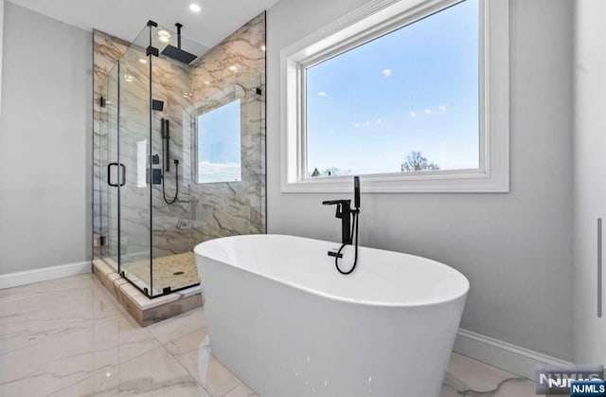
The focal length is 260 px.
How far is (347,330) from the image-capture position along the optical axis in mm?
874

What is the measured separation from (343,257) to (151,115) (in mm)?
2196

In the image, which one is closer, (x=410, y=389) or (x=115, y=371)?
(x=410, y=389)

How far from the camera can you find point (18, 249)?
2.59 metres

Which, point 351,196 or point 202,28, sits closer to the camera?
point 351,196

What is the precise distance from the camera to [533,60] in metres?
1.26

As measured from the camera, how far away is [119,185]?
272 centimetres

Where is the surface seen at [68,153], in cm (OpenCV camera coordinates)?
(-253, -48, 285)

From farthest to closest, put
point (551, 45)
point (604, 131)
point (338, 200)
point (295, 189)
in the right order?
point (295, 189), point (338, 200), point (551, 45), point (604, 131)

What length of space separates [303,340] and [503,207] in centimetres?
118

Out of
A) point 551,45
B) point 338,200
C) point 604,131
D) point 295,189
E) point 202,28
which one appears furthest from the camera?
point 202,28

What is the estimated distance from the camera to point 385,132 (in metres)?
1.97

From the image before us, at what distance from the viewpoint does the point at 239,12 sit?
264 centimetres

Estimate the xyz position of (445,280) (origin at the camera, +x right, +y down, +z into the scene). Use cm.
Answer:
(62, 36, 115)

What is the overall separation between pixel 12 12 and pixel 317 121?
10.2ft

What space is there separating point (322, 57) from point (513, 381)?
8.24 ft

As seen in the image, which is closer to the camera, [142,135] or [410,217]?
[410,217]

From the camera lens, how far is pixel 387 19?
186 cm

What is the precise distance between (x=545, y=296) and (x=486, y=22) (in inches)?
55.9

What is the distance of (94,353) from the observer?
4.99 feet

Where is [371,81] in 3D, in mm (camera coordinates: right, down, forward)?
(534, -907, 2051)

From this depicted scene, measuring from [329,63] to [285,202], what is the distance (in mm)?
1291

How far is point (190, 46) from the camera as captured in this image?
9.70 feet
